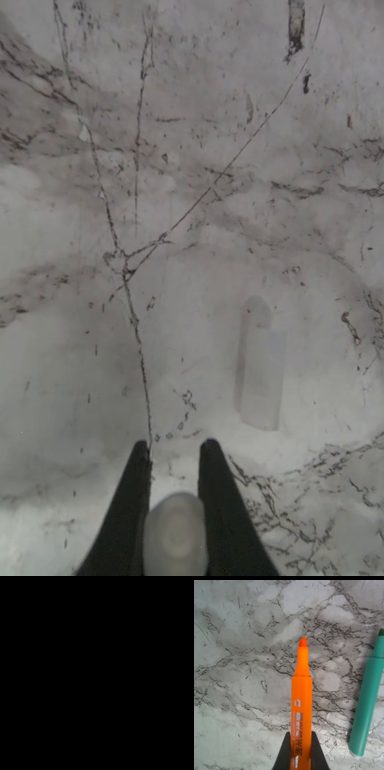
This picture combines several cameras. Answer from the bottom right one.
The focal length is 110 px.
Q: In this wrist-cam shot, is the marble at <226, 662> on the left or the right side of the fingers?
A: Easy: left.
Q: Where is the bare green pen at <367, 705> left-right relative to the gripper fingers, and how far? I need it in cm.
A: Around 6.7 centimeters to the right.
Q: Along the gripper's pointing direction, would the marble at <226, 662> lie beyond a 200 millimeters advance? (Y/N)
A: N.
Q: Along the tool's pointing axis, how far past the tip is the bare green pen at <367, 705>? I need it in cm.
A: 1.8 centimeters more.
